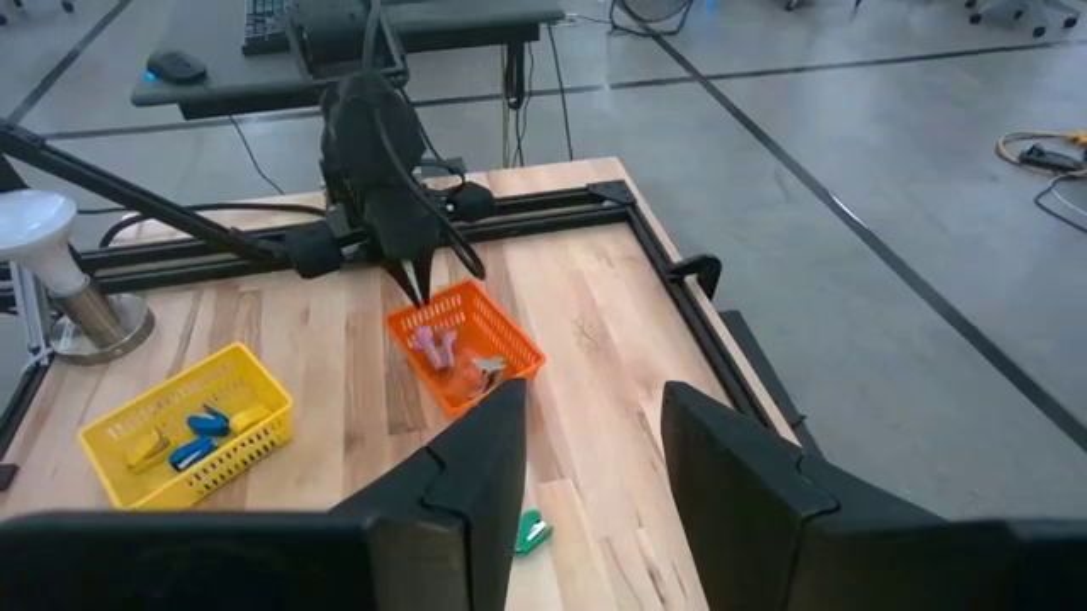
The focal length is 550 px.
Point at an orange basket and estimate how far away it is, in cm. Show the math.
Location: (462, 311)
Opposite edges: (418, 372), (506, 316)
Size in pixels = sqrt((506 - 418)^2 + (372 - 316)^2) = 104 px
Actual size ≈ 11.8 cm
Distance from the camera = focal length * actual size / size in pixels = 550 * 11.8 / 104 = 62.4 cm
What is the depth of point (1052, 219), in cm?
231.6
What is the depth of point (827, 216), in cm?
230.2
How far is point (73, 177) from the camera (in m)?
0.587
